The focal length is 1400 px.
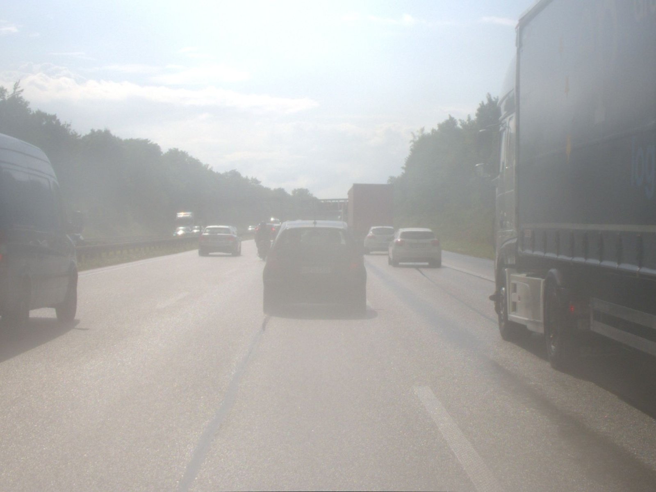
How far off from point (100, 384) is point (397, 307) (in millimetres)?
13145

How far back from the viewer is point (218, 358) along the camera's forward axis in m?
15.9

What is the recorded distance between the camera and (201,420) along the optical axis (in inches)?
442

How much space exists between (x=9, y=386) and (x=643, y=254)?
6008 millimetres

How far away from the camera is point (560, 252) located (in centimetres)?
1453

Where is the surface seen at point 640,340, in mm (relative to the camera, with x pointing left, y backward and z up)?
(-2999, -13494, -902)

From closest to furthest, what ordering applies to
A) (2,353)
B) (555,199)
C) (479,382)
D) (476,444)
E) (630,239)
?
(476,444) < (630,239) < (479,382) < (555,199) < (2,353)

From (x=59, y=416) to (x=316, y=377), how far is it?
3.63 metres

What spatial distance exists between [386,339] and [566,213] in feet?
15.1

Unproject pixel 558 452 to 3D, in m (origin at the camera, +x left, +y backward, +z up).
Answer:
(-1.57, -9.58, -1.40)

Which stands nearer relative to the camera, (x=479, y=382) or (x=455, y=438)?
(x=455, y=438)

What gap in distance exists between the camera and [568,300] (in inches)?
562

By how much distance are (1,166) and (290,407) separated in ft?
20.8

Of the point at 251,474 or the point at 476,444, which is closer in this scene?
the point at 251,474

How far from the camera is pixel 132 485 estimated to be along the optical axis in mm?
8293

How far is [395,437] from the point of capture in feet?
33.5

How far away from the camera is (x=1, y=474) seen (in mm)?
8558

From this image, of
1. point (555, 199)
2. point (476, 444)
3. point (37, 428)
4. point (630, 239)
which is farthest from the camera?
point (555, 199)

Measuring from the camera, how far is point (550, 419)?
11.4 m

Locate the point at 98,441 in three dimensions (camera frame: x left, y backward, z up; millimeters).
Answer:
(1595, -9759, -1348)

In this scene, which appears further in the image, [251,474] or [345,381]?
[345,381]

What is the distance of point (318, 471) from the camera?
8797 millimetres

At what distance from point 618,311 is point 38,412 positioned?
5527 mm
